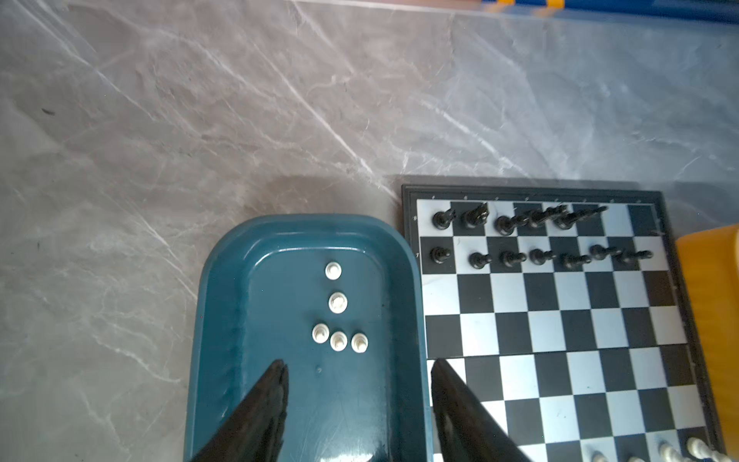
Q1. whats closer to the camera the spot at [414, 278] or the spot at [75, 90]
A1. the spot at [414, 278]

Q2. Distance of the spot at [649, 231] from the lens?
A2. 0.294 m

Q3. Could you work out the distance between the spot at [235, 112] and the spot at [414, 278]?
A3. 0.250 m

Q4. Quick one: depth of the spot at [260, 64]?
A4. 0.299 m

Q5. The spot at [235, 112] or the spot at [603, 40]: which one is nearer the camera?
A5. the spot at [235, 112]

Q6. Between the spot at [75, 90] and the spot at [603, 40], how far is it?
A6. 0.664 m

